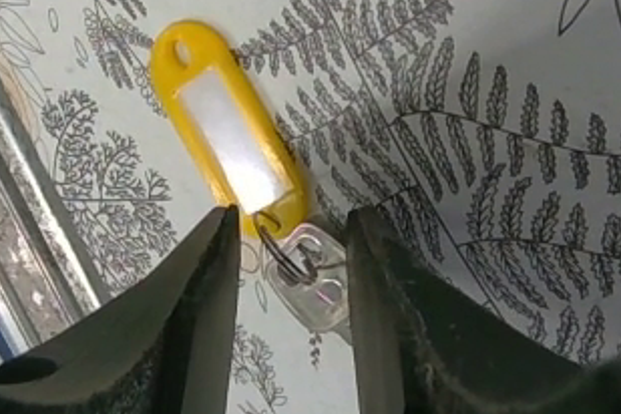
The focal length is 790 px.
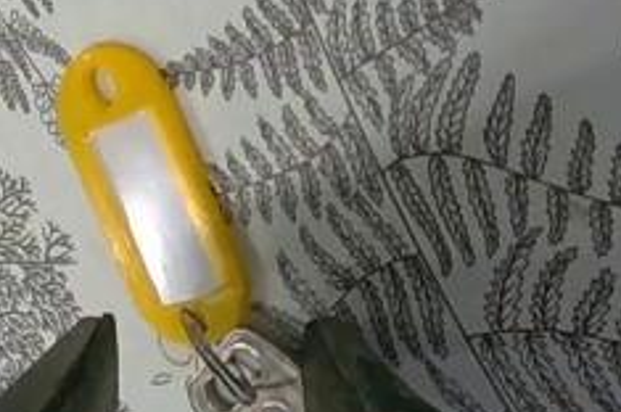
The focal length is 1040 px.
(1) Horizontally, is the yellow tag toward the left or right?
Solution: left
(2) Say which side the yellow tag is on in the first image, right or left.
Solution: left
